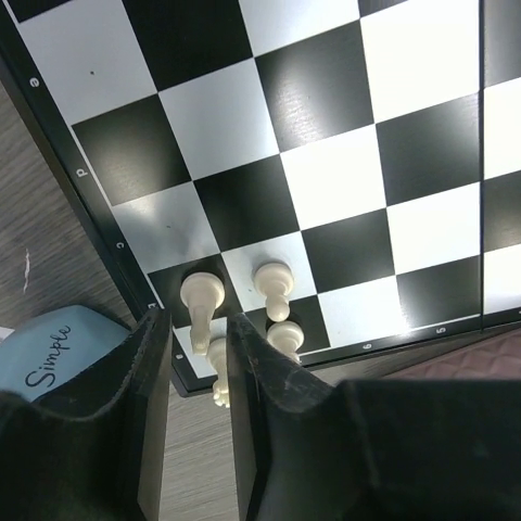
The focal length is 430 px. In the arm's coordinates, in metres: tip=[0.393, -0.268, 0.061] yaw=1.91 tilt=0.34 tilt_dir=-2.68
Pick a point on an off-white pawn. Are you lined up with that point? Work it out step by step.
Off-white pawn: pixel (202, 292)
Going straight down, the gripper lands at: (200, 280)
Gap right in the image ≈ 0.001 m
Gap up in the image ≈ -0.003 m
Image right, in the arm's axes = (cos(yaw), sin(yaw)) = (cos(1.91), sin(1.91)) = (-0.333, 0.943)
Image up, in the arm's axes = (-sin(yaw), cos(yaw)) = (-0.943, -0.333)
Move = gap right × image right + gap up × image up = 0.001 × (-0.333, 0.943) + (-0.003) × (-0.943, -0.333) = (0.002, 0.002) m
New position = tip + move = (0.393, -0.268) + (0.002, 0.002) = (0.395, -0.266) m
Length of the move = √(0.002² + 0.002²) = 0.003 m
Lined up (within 0.02 m)? 0.003 < 0.02, so yes
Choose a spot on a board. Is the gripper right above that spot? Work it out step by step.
Board: pixel (361, 143)
Going straight down, the gripper lands at: (200, 280)
Gap right in the image ≈ 0.054 m
Gap up in the image ≈ 0.054 m
Image right, in the arm's axes = (cos(yaw), sin(yaw)) = (cos(1.91), sin(1.91)) = (-0.333, 0.943)
Image up, in the arm's axes = (-sin(yaw), cos(yaw)) = (-0.943, -0.333)
Move = gap right × image right + gap up × image up = 0.054 × (-0.333, 0.943) + 0.054 × (-0.943, -0.333) = (-0.069, 0.033) m
New position = tip + move = (0.393, -0.268) + (-0.069, 0.033) = (0.324, -0.235) m
Length of the move = √((-0.069)² + 0.033²) = 0.076 m
Lined up (within 0.02 m)? 0.076 ≥ 0.02, so no
